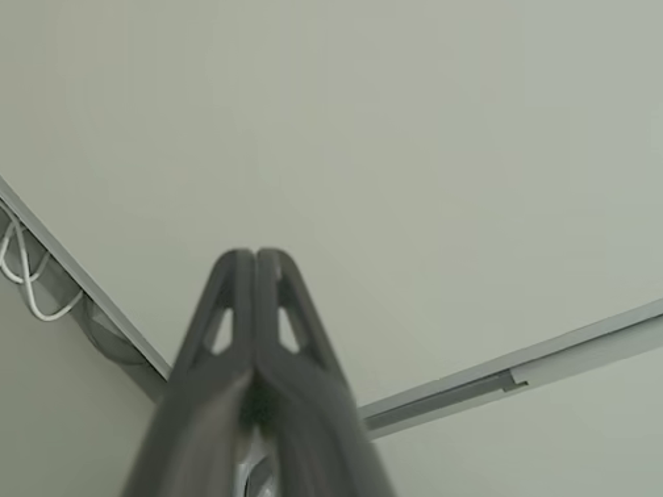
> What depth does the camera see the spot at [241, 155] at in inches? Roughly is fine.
The camera is 29 inches from the spot at [241, 155].
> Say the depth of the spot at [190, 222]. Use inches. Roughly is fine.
About 30 inches.
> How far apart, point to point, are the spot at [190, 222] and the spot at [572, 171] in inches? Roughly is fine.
About 18 inches.
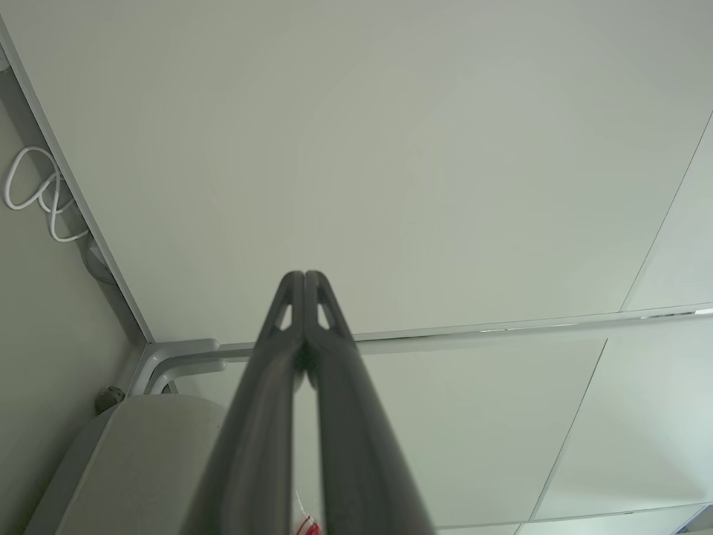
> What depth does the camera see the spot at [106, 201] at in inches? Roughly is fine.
The camera is 26 inches from the spot at [106, 201].
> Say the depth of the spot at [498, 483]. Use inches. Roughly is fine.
About 56 inches.
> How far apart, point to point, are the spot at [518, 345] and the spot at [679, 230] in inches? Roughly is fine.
About 16 inches.
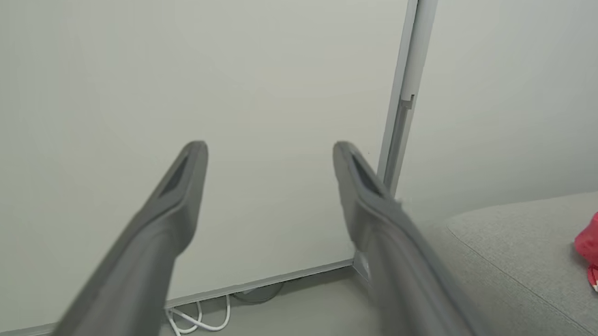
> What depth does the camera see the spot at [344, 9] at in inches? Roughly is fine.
The camera is 24 inches from the spot at [344, 9].
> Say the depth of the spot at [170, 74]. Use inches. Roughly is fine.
About 21 inches.
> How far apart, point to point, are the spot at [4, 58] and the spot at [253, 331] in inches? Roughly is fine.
About 27 inches.
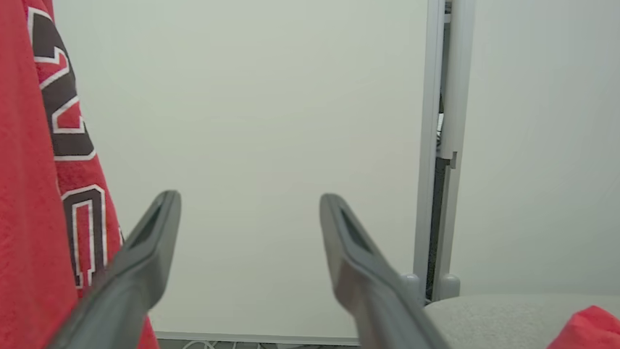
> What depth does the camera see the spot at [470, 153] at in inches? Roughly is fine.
The camera is 29 inches from the spot at [470, 153].
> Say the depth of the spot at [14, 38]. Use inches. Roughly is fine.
About 6 inches.
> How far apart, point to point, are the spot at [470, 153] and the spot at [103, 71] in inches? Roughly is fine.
About 29 inches.
